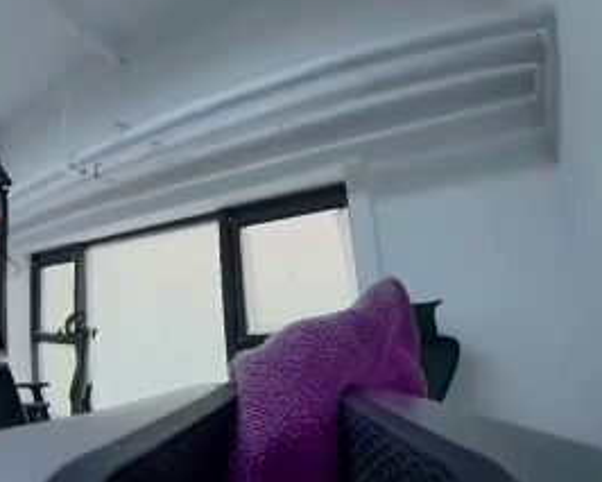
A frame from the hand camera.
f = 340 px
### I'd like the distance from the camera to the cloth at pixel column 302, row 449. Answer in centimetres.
8.5cm

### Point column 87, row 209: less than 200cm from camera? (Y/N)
N

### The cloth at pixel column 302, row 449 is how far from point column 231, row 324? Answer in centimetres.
221.7cm

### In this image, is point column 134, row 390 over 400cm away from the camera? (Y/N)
N

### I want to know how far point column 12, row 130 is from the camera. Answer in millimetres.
3080mm

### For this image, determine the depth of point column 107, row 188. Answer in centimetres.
234.5cm

